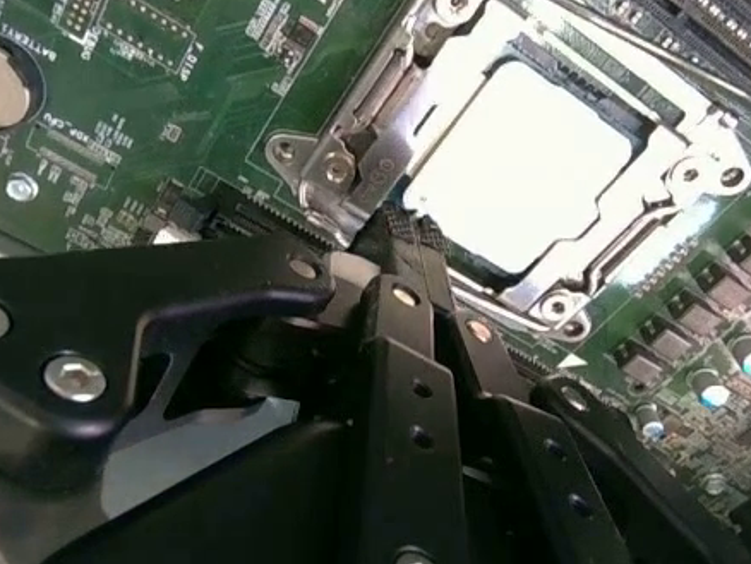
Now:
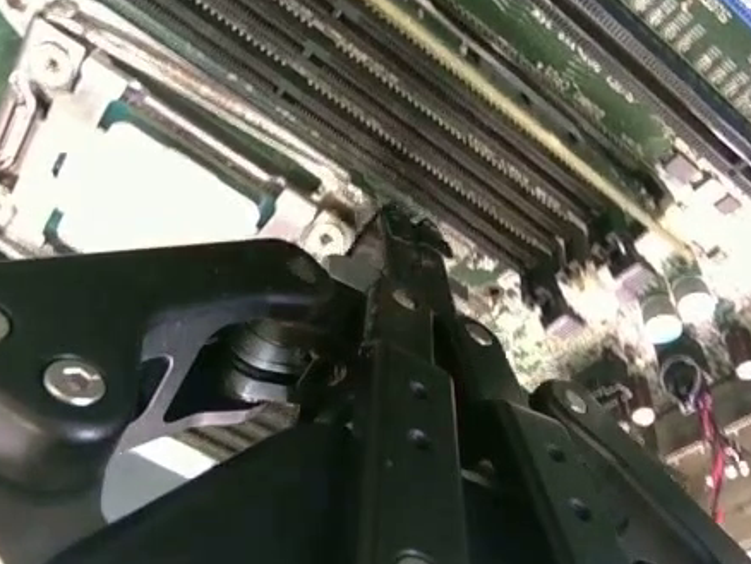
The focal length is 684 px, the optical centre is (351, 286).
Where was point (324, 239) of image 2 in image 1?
[689, 174]
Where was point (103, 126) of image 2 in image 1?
[489, 69]
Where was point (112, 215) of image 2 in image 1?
[471, 170]
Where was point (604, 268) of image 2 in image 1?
out of view
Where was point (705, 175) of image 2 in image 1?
out of view
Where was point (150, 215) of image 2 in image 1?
[513, 166]
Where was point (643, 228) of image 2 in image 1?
out of view
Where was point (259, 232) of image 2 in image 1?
[625, 174]
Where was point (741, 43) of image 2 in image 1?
out of view
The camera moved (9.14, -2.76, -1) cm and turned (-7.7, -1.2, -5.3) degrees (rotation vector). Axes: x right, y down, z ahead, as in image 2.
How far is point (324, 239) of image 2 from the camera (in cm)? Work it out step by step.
Match in image 1: (689, 174)
Lens distortion: small
Corrected for the turn = (689, 174) rotated by (7.7, 1.2, 5.3) degrees = (731, 109)
Disparity in x = 731 - 324 = 407 px
Pixels from centre = 731 - 351 = 380 px
Depth = (focal length * move right - pixels from centre * move ahead) / disparity = (684 * 9.14 - 380 * (-1)) / 407 = (6251.76 - (-380)) / 407 = 6631.76 / 407 = 16.3 cm
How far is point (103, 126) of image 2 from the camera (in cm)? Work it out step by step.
Match in image 1: (489, 69)
Lens distortion: small
Corrected for the turn = (489, 69) rotated by (7.7, 1.2, 5.3) degrees = (537, -23)
Disparity in x = 537 - 103 = 434 px
Pixels from centre = 537 - 351 = 186 px
Depth = (focal length * move right - pixels from centre * move ahead) / disparity = (684 * 9.14 - 186 * (-1)) / 434 = (6251.76 - (-186)) / 434 = 6437.76 / 434 = 14.8 cm
